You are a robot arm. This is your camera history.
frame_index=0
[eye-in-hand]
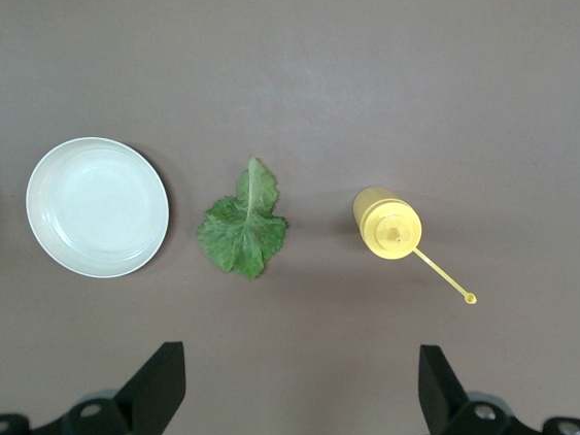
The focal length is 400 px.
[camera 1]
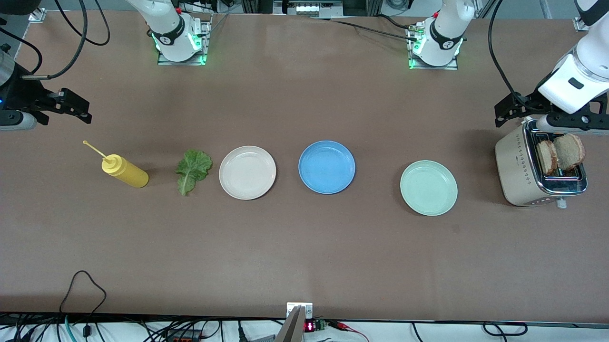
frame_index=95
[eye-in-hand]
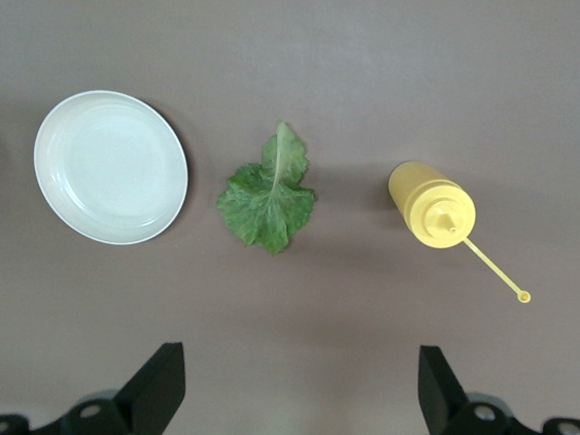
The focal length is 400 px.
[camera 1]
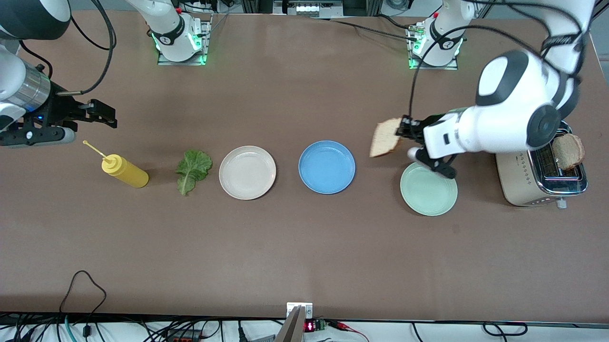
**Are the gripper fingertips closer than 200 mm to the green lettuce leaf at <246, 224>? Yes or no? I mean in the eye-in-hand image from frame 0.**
No

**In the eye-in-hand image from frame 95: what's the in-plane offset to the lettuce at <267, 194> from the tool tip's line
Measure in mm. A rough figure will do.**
left: 69, up: 39

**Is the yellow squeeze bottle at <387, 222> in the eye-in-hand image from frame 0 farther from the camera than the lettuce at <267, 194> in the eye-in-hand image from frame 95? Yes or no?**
No

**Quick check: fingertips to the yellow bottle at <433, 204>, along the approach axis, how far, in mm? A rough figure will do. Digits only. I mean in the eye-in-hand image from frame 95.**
202

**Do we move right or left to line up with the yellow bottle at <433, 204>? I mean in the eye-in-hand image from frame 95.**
right

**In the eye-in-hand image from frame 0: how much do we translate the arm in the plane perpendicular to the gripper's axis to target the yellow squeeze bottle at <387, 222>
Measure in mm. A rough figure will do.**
right: 70, up: 19

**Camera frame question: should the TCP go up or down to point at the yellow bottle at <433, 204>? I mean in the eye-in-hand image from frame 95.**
up

